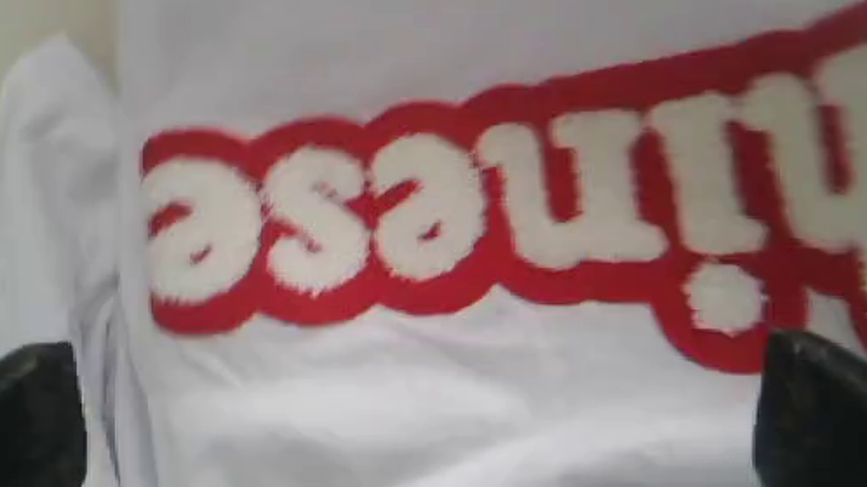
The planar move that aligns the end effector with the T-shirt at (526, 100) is three centimetres to the right and zero centimetres up.
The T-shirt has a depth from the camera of twenty-six centimetres.
